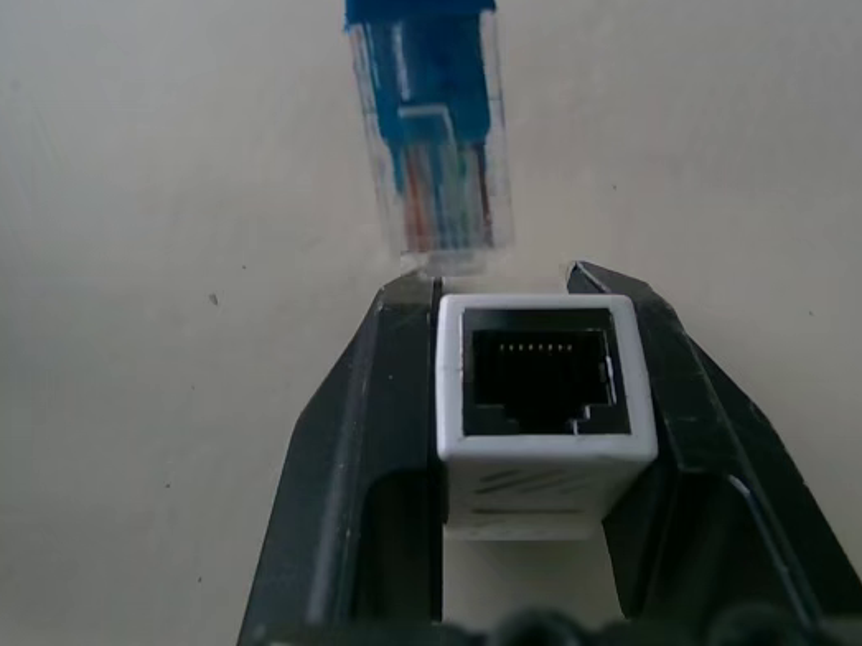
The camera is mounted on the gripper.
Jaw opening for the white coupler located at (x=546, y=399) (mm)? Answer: 21
